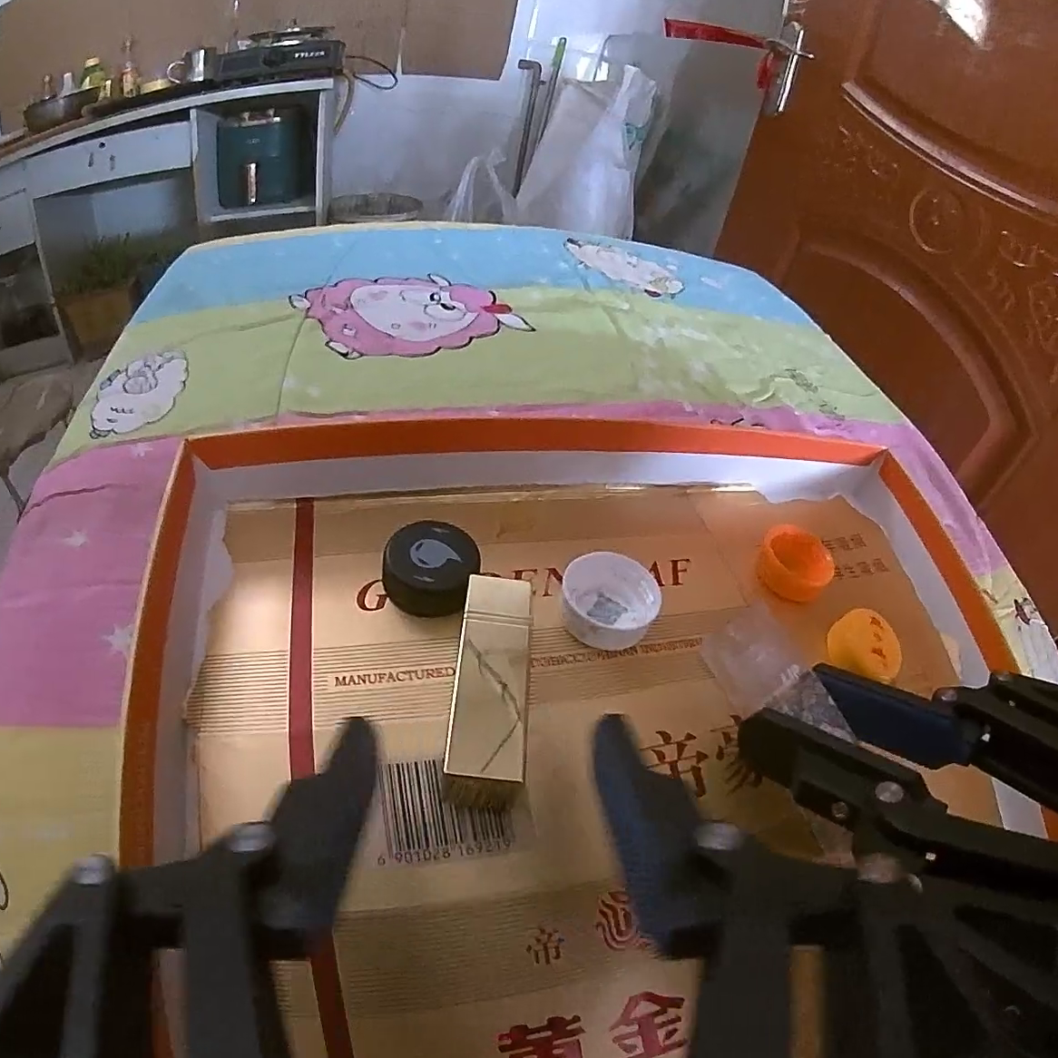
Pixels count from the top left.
Which direction, right or left, gets the white cap at (x=611, y=599) over to the orange-rimmed tray at (x=160, y=587)?
a: right
b: left
Answer:
b
how far and which way, in camera directions (left/right, up/down, forward/back), is the black cap at (x=429, y=567) from the white cap at (x=611, y=599)?
a: left by 5.3 cm, then up by 0.9 cm, then back by 0.2 cm
b: right by 5.3 cm, then up by 0.9 cm, then back by 0.2 cm
Answer:
a
Does the white cap at (x=611, y=599) need to move down or up in the image so that it reaches the cartoon-sheep cloth at (x=405, y=315)?
a: up
b: down
Answer:
a
In the photo, does the orange-rimmed tray at (x=160, y=587) lie right or left of the cartoon-sheep cloth at (x=405, y=315)?
a: left
b: right
Answer:
a
is the white cap at (x=611, y=599) closer to the camera than the cartoon-sheep cloth at (x=405, y=315) or farther? pick one please
a: closer
b: farther
Answer:
a
What is the camera-frame offset (left/right, up/down, forward/back) of the orange-rimmed tray at (x=160, y=587) relative to the gold rectangular box at (x=490, y=685)?
a: right by 8.9 cm, then up by 2.3 cm, then forward by 0.0 cm
b: left by 8.9 cm, then down by 2.3 cm, then forward by 0.0 cm
c: left by 8.9 cm, then up by 2.3 cm, then forward by 0.0 cm
d: right by 8.9 cm, then down by 2.3 cm, then forward by 0.0 cm
Answer:
c
